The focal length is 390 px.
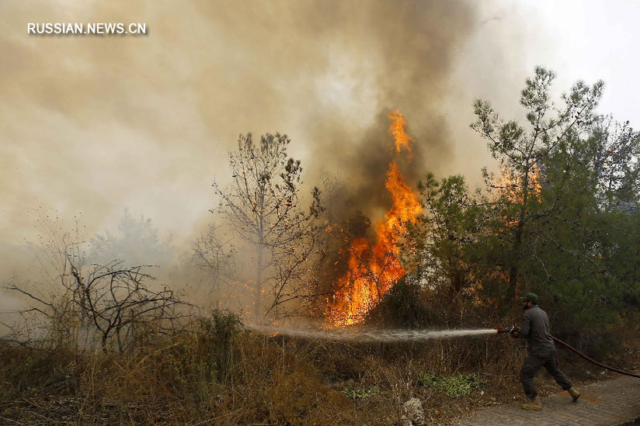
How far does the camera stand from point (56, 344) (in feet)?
21.7

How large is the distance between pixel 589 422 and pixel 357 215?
41.5 ft

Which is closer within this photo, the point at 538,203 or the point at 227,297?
the point at 538,203

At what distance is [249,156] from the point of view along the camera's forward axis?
565 inches

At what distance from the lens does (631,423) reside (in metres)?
6.27

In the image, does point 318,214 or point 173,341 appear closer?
point 173,341

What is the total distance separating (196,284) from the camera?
59.0 ft

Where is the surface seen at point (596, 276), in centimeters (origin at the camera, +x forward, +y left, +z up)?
(886, -627, -145)

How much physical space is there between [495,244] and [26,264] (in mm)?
18860

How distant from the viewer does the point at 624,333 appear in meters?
12.5

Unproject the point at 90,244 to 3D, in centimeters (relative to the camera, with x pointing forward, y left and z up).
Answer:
(2361, 1389, -188)

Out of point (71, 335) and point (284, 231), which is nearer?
point (71, 335)

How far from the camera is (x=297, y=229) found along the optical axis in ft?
47.8

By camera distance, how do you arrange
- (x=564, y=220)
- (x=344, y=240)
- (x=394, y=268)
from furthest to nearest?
(x=344, y=240)
(x=394, y=268)
(x=564, y=220)

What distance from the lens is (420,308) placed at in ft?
33.9

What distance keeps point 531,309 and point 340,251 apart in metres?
9.78

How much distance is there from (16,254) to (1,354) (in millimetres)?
13479

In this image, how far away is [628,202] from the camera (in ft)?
35.3

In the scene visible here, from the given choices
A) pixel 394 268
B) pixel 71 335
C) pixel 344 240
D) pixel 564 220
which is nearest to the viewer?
pixel 71 335

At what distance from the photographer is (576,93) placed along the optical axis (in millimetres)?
9930

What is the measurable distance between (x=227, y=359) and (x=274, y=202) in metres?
7.80

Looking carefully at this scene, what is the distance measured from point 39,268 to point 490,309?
17269 mm

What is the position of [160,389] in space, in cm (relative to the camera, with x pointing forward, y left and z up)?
(613, 251, -278)
